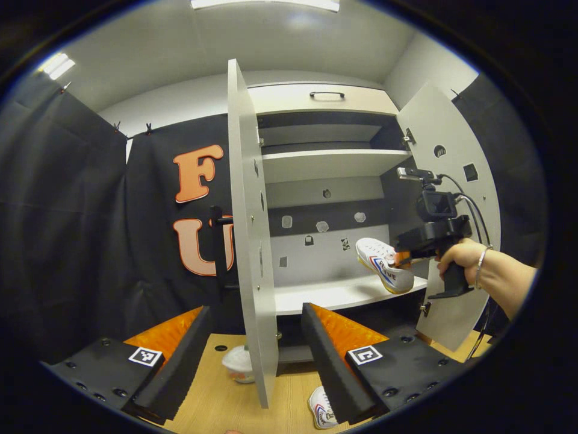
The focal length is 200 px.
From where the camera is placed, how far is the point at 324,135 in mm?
685

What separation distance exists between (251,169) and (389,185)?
59.7 centimetres

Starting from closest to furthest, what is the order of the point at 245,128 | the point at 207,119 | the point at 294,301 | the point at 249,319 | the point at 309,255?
the point at 249,319 → the point at 245,128 → the point at 294,301 → the point at 309,255 → the point at 207,119

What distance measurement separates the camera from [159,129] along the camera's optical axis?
2.996 feet

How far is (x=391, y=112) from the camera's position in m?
0.502

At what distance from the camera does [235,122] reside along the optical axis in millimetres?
226

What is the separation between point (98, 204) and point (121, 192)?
8.57 inches

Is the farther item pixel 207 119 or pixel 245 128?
pixel 207 119

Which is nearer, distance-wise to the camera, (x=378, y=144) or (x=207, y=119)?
(x=378, y=144)

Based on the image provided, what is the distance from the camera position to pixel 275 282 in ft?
2.184

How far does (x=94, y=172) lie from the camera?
55.5 centimetres

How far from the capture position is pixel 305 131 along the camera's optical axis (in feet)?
2.118

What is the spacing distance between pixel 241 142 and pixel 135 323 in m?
1.021

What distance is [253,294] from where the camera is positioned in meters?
0.186

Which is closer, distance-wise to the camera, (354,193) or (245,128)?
(245,128)

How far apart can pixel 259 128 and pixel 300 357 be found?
82.8cm

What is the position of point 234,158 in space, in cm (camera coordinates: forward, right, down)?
(21.6, -6.4, -8.1)

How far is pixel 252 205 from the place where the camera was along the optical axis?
0.245 metres

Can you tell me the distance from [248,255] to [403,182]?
616 millimetres

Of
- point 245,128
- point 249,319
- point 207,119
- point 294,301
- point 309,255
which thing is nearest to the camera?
point 249,319

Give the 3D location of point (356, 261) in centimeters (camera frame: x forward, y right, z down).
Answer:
(67.9, 25.8, 18.7)

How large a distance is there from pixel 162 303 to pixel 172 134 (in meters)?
1.132

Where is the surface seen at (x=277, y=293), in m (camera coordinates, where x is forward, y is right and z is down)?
(0.583, -0.030, 0.284)
